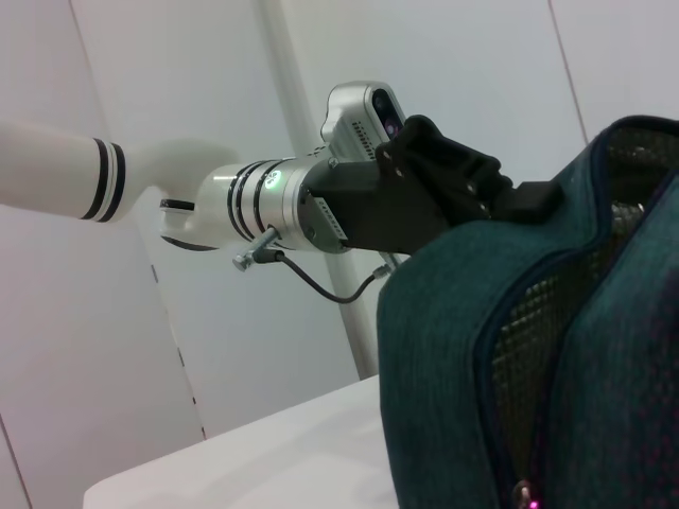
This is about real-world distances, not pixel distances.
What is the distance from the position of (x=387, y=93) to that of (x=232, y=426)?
3.643 ft

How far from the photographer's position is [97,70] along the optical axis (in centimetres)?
130.6

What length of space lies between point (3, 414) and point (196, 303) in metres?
0.43

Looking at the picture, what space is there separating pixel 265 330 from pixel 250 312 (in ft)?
0.17

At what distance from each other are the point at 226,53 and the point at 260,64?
0.235 ft

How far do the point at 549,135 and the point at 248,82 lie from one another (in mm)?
806

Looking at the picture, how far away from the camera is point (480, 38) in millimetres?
752

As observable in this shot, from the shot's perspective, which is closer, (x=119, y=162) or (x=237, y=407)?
(x=119, y=162)

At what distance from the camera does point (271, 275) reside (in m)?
1.39

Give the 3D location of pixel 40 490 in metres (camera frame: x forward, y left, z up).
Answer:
(1.316, 0.621, -0.475)

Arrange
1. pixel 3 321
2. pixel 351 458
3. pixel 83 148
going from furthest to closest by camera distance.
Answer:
pixel 3 321 → pixel 351 458 → pixel 83 148

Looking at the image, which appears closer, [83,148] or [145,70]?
[83,148]

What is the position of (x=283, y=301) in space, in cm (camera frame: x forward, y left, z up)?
(139.2, 13.6, -9.8)

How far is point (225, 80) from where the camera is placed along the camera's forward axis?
4.392ft

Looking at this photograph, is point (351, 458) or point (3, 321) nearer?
point (351, 458)

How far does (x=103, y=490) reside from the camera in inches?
25.06

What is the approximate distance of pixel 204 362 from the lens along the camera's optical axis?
4.520ft

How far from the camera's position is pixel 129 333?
53.37 inches

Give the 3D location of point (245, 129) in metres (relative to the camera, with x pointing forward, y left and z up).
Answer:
(1.352, 0.212, 0.267)

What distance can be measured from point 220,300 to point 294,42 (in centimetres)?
55.2

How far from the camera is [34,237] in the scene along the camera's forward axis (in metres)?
1.32

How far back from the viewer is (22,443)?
1.31 meters

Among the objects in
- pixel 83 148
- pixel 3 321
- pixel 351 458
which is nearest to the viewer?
pixel 83 148
